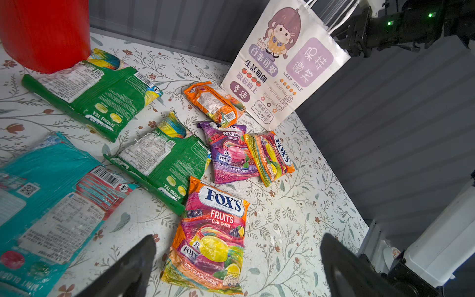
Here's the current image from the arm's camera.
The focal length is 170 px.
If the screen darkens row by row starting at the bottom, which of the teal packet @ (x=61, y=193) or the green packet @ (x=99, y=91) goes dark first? the teal packet
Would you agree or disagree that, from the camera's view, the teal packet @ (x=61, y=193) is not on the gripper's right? agree
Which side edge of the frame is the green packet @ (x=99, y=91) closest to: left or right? left
